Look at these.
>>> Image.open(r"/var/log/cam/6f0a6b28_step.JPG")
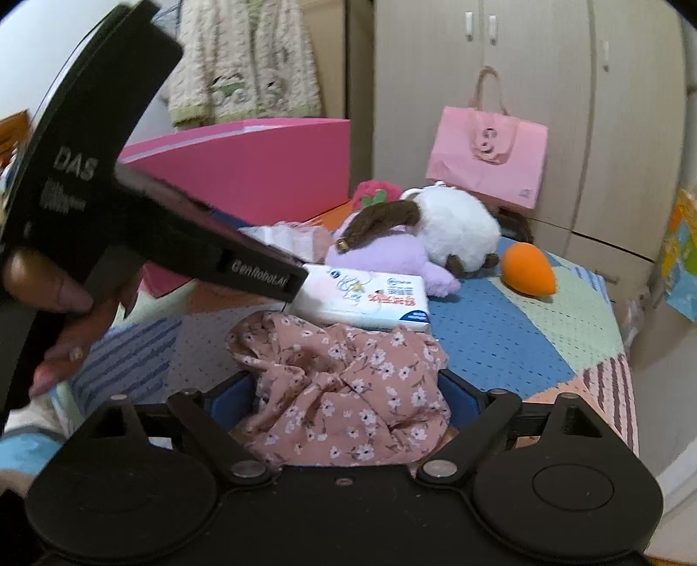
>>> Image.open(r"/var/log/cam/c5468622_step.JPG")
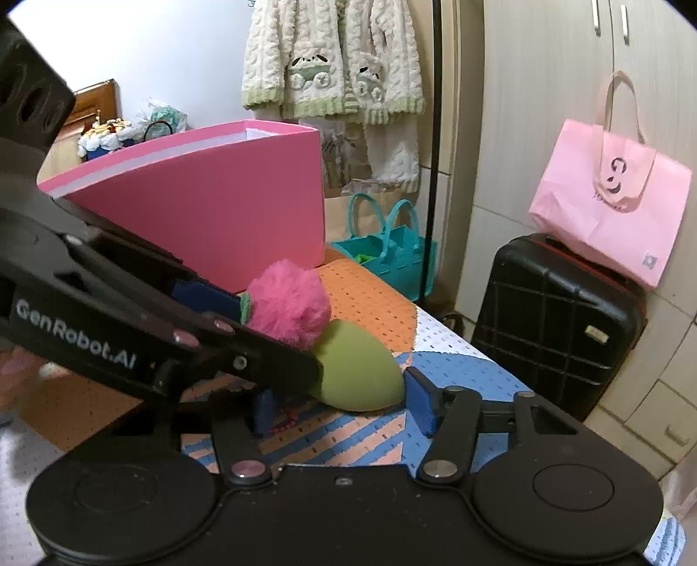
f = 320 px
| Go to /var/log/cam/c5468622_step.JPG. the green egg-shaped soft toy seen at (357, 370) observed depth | 142 millimetres |
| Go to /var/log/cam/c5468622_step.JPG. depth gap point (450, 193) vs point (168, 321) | 958 millimetres |
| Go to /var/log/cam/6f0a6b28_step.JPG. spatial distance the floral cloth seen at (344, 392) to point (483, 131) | 906 millimetres |
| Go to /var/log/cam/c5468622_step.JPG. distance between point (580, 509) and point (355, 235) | 1041 millimetres |
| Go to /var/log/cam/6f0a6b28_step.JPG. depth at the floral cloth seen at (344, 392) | 111 millimetres |
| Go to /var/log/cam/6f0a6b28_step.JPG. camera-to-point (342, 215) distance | 373 millimetres |
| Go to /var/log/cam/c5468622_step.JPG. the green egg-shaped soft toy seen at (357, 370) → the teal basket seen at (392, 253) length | 799 millimetres |
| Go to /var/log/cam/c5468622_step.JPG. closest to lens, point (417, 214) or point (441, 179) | Point (441, 179) |
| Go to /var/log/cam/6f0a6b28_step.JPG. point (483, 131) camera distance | 751 millimetres |
